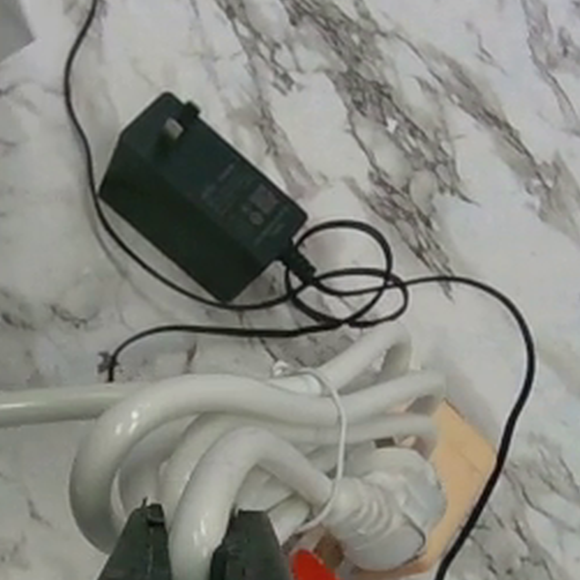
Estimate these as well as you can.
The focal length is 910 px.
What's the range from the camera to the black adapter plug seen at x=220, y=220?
340 mm.

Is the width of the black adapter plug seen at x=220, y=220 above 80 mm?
No.

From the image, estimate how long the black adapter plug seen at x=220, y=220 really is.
73 mm.

